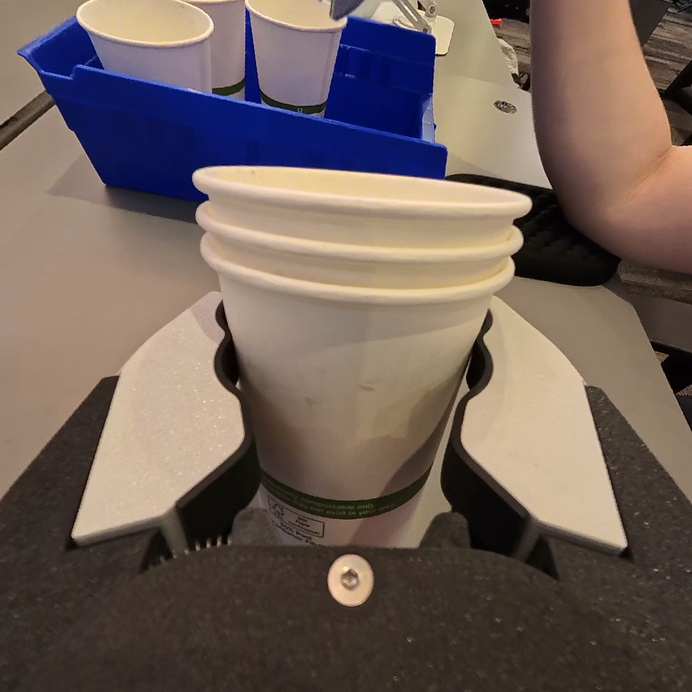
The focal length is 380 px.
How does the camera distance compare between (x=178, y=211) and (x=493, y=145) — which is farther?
(x=493, y=145)

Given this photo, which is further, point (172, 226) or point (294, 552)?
point (172, 226)

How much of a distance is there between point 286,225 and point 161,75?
28.2 cm

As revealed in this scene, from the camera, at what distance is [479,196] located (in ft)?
0.346

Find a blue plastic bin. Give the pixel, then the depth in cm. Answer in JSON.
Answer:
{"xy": [246, 138], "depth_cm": 25.7}

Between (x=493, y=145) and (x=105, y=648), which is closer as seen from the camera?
(x=105, y=648)

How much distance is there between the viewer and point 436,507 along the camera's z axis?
225 millimetres

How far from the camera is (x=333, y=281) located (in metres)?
0.074

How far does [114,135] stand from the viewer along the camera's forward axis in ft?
0.884

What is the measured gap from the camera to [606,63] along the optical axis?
0.265 m

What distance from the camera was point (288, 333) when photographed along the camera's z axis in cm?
8.3

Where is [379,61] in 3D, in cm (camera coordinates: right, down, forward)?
(3.6, -30.2, 37.1)

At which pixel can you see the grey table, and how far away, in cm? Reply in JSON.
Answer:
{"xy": [3, 303], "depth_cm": 25.0}

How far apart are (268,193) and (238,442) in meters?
0.047

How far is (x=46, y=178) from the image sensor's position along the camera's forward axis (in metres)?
0.312

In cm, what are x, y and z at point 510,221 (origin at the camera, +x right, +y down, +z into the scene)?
(3.6, -2.7, 7.8)

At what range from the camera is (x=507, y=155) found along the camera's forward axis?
0.450m

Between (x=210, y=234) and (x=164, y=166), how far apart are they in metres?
0.266
